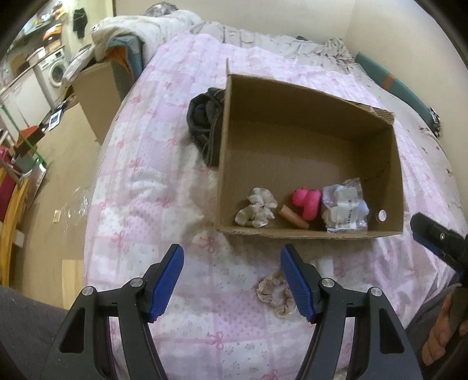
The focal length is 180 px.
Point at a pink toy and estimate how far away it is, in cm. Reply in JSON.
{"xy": [304, 198], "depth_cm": 24.0}
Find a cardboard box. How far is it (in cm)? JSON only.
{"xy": [288, 137], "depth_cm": 27.9}
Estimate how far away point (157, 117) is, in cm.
31.8
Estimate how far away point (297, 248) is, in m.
0.229
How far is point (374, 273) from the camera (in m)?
0.205
